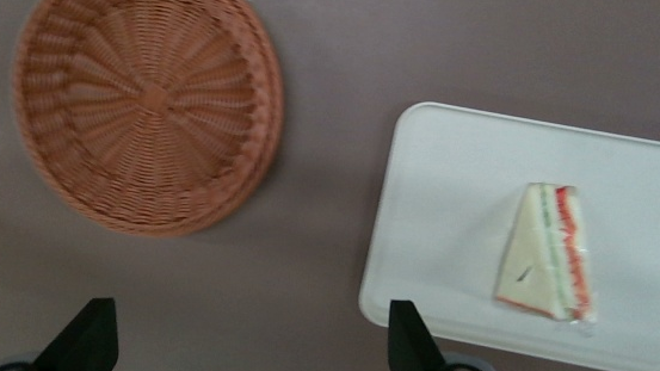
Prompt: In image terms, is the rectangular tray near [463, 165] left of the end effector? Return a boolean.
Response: False

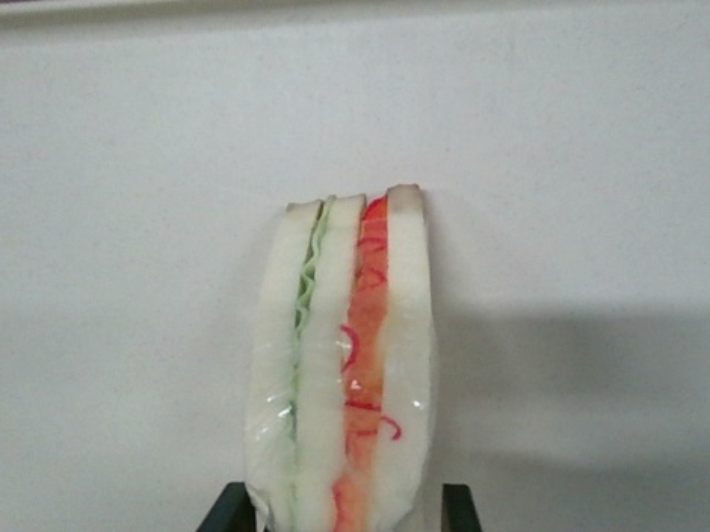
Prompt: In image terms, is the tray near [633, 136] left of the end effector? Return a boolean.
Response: False

